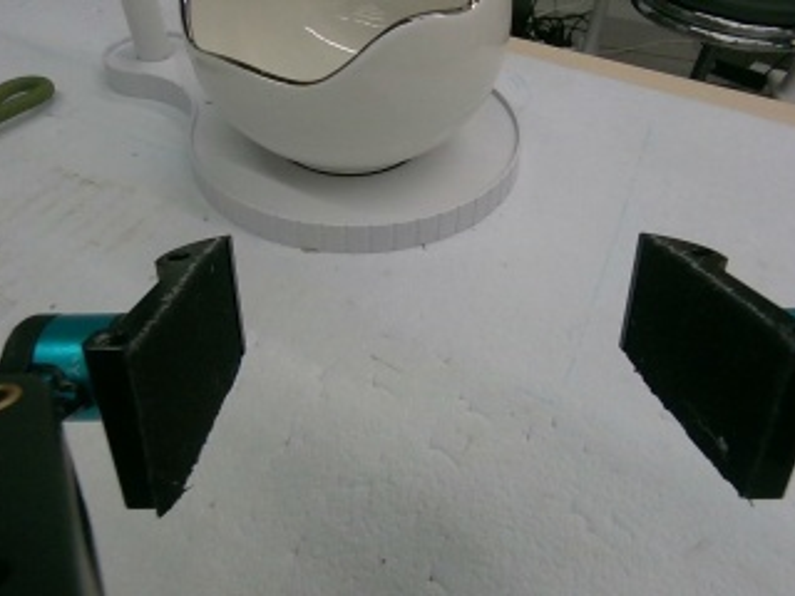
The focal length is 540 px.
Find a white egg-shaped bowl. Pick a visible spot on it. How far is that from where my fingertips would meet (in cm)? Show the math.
Where the fingertips would meet: pixel (432, 328), depth ~ 11.2 cm
White egg-shaped bowl: pixel (349, 80), depth ~ 18.2 cm
Ahead = object depth - fingertip depth = 18.2 - 11.2 = 7.0 cm
Right of the fingertips ~ -2.2 cm
Down from the fingertips ~ -8.0 cm
Total distance = sqrt(ahead**2 + right**2 + down**2) = sqrt(7.0**2 + (-2.2)**2 + (-8.0)**2) = 10.9 cm
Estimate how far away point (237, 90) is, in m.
0.199
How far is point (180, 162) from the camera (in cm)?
27.1
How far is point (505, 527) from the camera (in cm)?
15.6
